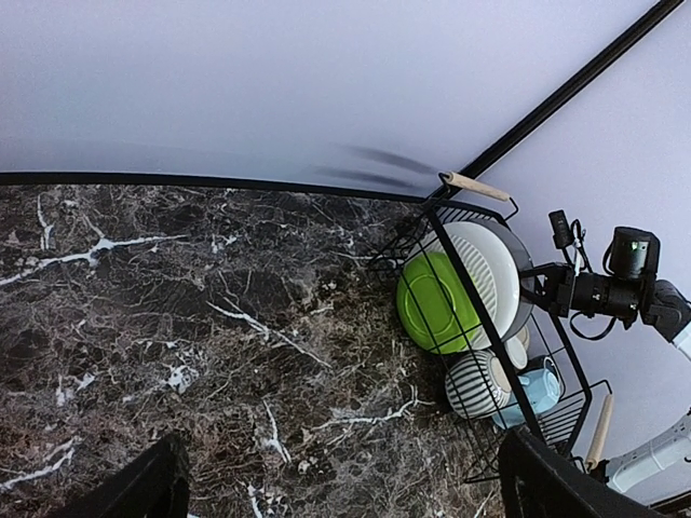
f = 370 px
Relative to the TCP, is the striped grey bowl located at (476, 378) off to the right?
Yep.
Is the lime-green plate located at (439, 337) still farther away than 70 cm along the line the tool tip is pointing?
Nope.
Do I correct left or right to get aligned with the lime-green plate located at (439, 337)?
right
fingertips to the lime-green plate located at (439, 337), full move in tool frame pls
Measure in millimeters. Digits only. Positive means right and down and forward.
[142, 217, 355]
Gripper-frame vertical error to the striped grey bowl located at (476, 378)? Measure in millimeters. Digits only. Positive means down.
254
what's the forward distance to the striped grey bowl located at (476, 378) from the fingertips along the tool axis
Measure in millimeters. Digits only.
304
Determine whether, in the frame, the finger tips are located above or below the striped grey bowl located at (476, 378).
Below.
